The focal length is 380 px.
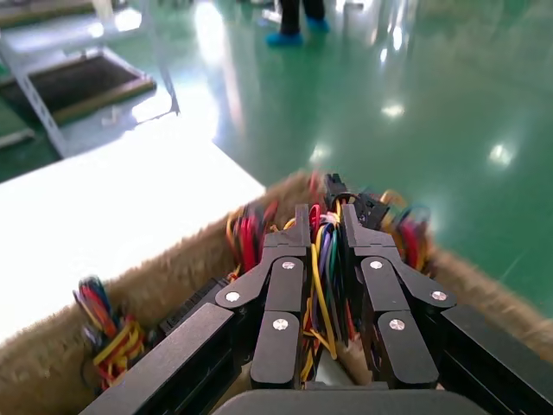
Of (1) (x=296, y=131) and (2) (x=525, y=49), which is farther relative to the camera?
(2) (x=525, y=49)

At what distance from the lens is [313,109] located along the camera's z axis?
2107 millimetres

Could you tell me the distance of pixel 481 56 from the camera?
239.4 centimetres

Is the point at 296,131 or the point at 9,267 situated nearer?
the point at 9,267

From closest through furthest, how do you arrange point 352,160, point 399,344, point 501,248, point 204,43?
point 399,344 → point 501,248 → point 352,160 → point 204,43

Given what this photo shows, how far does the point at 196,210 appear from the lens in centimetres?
70.9

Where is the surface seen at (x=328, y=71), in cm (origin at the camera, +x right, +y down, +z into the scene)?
(34.0, -87.7, 242.0)

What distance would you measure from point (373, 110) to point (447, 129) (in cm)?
40.1

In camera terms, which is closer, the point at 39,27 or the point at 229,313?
the point at 229,313

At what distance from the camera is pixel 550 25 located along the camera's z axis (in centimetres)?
268.7

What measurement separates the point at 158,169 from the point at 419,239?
67.8 centimetres

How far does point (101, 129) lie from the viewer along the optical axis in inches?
58.81

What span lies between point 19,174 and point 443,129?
2116 mm

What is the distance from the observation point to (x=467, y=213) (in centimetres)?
146.5

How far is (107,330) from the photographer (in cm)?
25.0

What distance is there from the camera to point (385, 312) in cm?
9.0

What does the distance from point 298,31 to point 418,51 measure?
0.922 metres

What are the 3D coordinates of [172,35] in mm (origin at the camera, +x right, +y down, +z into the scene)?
(-871, -1451, 3236)

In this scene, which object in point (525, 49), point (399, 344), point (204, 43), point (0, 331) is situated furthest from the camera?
point (204, 43)

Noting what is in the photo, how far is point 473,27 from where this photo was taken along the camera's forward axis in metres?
2.757

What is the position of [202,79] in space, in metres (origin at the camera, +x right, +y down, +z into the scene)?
(-0.485, -0.843, 2.534)

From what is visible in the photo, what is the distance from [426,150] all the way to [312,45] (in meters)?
1.404

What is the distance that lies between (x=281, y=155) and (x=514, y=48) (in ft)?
6.187
